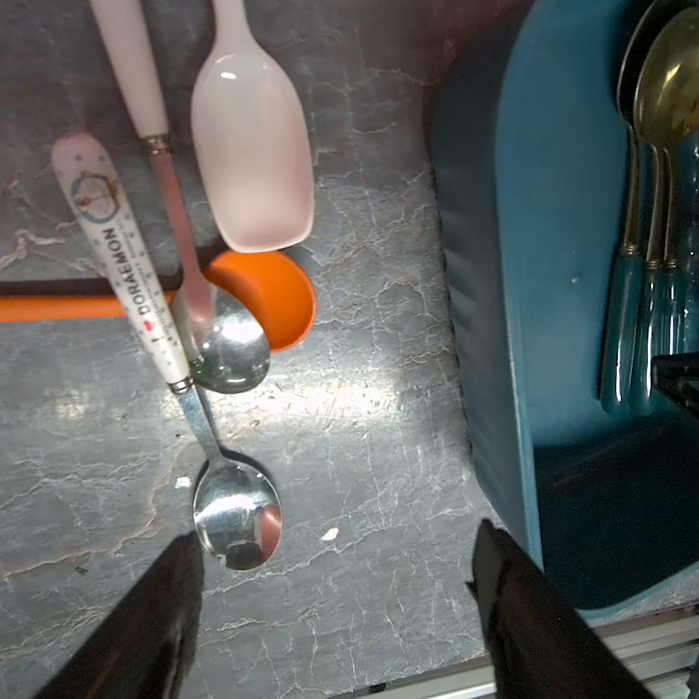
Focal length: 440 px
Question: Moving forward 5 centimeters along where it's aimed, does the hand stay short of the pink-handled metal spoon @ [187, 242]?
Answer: Yes

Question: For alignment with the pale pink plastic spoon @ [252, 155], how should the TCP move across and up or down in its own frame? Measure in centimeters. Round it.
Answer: left 3, up 6

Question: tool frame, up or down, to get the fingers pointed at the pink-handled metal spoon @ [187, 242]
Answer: up

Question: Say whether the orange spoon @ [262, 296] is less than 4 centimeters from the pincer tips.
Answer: No

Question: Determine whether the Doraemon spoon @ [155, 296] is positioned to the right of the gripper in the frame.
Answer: No

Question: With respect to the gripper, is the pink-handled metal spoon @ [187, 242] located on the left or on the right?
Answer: left

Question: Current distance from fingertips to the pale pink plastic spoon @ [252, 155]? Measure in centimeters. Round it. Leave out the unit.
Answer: 12

